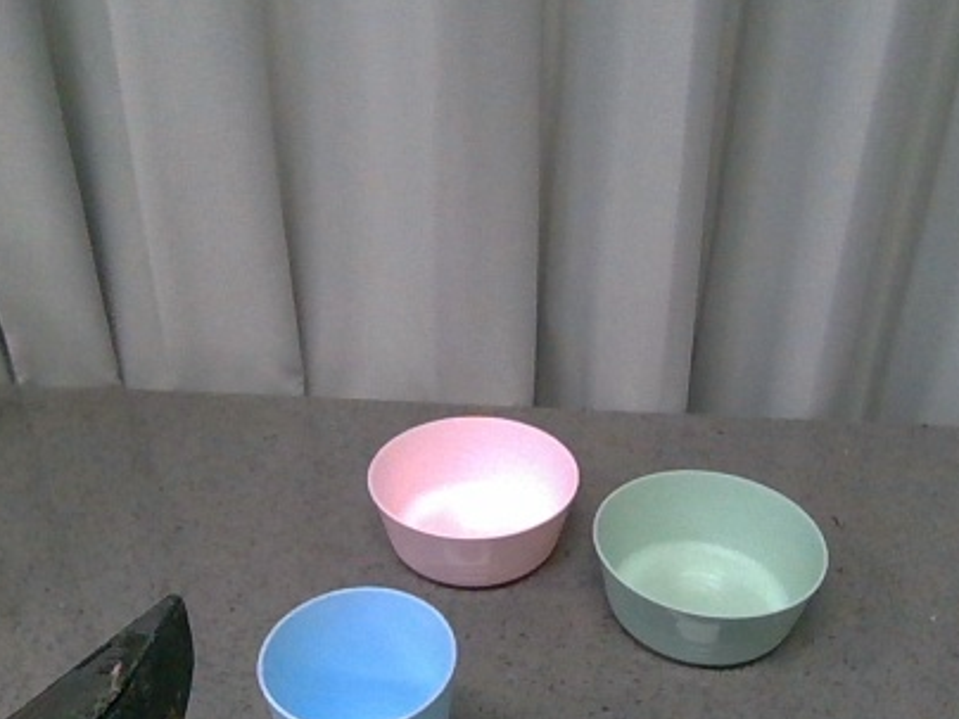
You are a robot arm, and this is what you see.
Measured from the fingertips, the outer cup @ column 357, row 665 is 32.9 cm away.
